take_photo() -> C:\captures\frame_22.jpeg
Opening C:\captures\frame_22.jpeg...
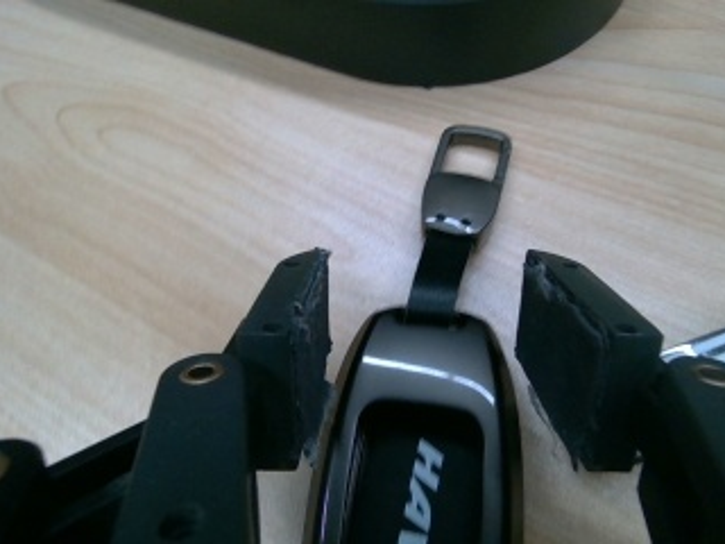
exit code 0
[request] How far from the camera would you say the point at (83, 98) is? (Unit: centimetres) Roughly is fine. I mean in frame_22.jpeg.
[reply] 18 cm
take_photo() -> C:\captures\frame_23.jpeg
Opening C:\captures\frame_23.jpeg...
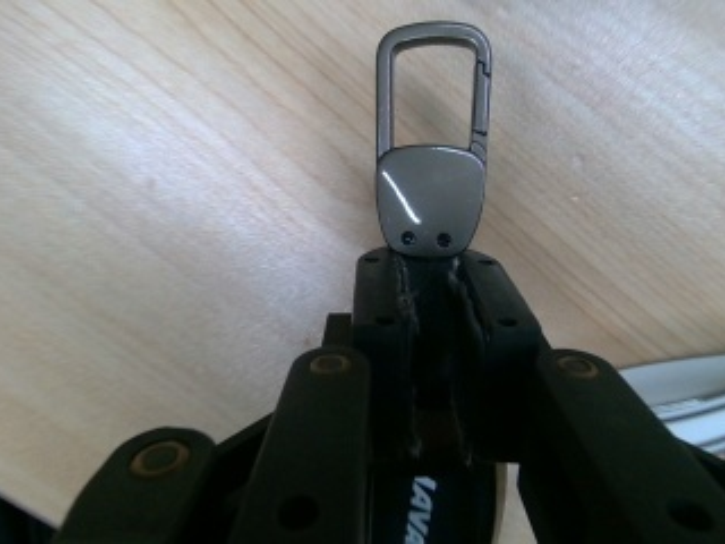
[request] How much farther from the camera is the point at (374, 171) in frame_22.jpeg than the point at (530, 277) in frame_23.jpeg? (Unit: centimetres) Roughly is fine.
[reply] 3 cm
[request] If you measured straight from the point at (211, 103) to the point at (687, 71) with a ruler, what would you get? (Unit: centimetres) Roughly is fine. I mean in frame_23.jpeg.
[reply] 11 cm
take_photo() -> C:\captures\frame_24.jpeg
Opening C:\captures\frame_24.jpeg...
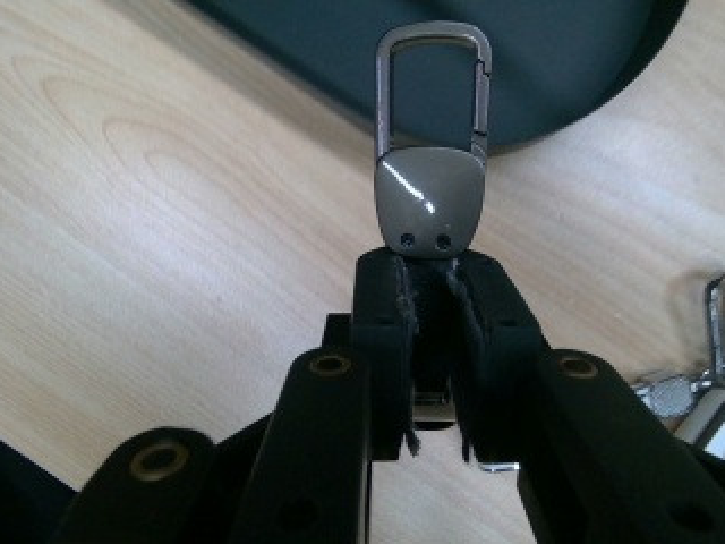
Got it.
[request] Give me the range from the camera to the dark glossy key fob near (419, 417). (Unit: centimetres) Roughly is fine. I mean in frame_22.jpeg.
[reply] 9 cm
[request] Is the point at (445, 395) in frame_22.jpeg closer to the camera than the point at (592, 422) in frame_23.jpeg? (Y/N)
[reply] N
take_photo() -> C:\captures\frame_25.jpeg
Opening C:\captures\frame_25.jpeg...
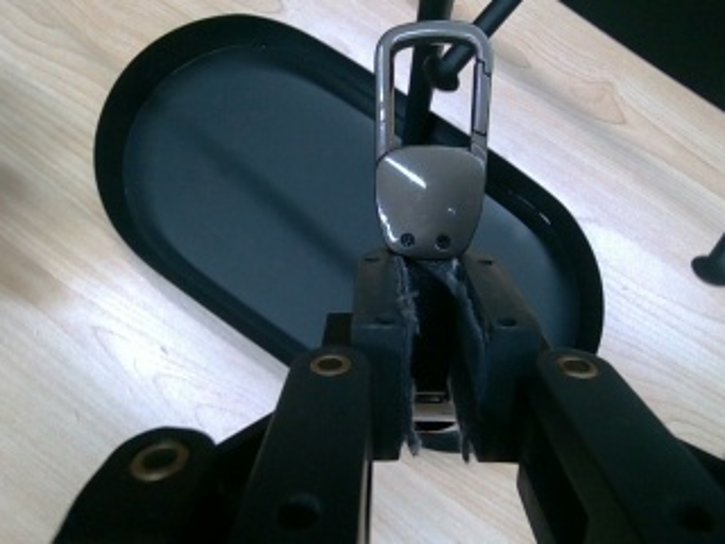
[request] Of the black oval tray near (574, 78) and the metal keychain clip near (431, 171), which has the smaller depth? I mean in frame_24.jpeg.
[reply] The metal keychain clip
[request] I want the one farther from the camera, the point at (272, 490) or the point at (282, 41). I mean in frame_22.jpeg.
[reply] The point at (282, 41)
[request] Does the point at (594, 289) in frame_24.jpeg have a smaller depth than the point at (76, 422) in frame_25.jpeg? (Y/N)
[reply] Y
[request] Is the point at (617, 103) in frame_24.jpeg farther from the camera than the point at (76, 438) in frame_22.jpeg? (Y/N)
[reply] Y
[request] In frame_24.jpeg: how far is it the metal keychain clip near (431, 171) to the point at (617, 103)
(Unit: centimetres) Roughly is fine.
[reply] 14 cm
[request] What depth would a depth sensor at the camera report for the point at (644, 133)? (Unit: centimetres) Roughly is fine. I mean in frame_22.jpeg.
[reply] 15 cm
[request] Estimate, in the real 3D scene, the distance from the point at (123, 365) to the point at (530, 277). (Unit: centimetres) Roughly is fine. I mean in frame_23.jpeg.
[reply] 11 cm
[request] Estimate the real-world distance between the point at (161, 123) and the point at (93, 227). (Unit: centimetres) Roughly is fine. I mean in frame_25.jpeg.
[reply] 7 cm
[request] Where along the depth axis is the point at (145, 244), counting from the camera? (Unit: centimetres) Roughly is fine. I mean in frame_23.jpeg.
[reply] 13 cm
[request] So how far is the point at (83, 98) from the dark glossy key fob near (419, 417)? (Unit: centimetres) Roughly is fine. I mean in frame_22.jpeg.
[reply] 17 cm
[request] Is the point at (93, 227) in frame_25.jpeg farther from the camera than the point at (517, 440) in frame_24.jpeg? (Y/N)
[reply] Y
